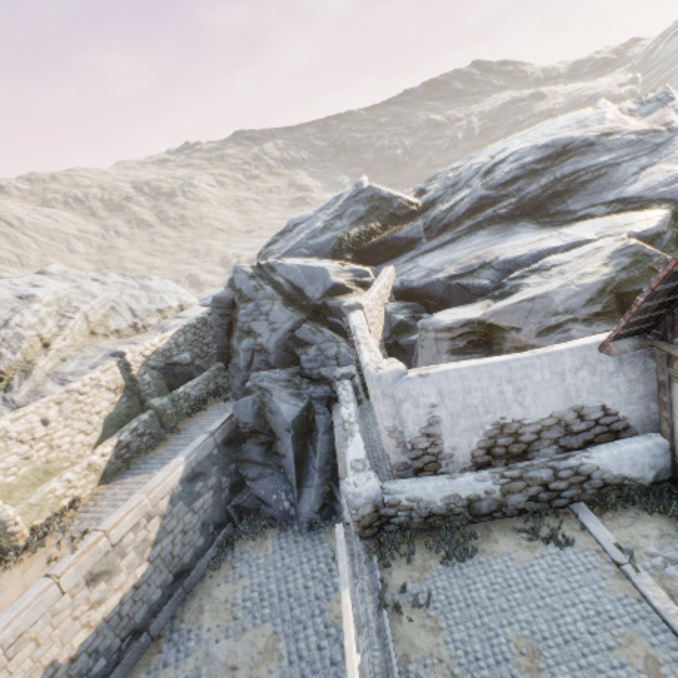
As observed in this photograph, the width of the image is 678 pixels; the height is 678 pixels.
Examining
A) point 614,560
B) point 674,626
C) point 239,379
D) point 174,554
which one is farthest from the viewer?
point 239,379

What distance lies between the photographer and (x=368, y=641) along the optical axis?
724 centimetres

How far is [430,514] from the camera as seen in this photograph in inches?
357

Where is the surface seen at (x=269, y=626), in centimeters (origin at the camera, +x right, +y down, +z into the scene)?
(-175, 737, 1228)

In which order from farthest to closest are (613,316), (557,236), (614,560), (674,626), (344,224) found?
(344,224) → (557,236) → (613,316) → (614,560) → (674,626)

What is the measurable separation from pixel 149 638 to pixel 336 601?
5113mm

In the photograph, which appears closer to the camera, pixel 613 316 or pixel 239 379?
pixel 613 316

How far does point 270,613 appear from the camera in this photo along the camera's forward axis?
12667 millimetres

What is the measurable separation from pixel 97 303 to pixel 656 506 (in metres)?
24.8

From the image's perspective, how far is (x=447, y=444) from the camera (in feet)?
29.8

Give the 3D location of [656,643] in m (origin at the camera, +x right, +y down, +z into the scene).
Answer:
(4.21, 4.02, 6.05)

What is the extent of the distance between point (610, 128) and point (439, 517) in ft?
64.3

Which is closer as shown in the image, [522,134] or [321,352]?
[321,352]

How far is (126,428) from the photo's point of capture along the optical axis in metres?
16.4

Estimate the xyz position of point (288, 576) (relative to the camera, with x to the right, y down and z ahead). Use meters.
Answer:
(-1.41, 6.82, 13.74)

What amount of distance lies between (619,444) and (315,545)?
378 inches

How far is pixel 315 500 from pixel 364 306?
6.37m

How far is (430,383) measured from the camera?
28.6ft

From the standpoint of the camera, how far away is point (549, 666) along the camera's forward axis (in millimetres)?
6186

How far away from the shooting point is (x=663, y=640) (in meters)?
6.05

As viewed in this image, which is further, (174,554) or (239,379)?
(239,379)

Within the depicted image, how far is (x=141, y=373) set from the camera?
17.9m

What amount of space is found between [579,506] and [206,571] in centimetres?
1140
